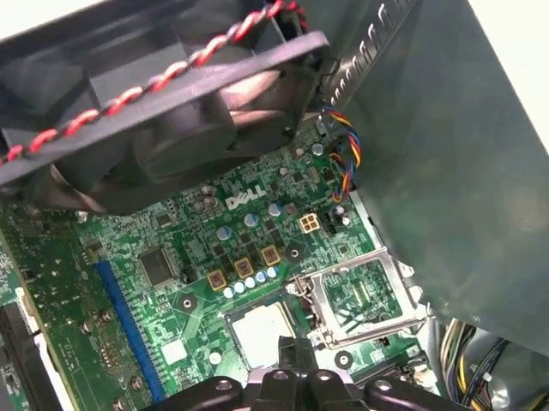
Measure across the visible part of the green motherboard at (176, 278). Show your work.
Real span ≈ 18.4 cm
Edge pixels: (36, 316), (365, 229)
Apparent span = √((365 − 36)² + (316 − 229)²) = 340 px
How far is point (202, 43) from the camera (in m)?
0.085
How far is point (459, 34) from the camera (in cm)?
9.6
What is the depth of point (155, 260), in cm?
21.4
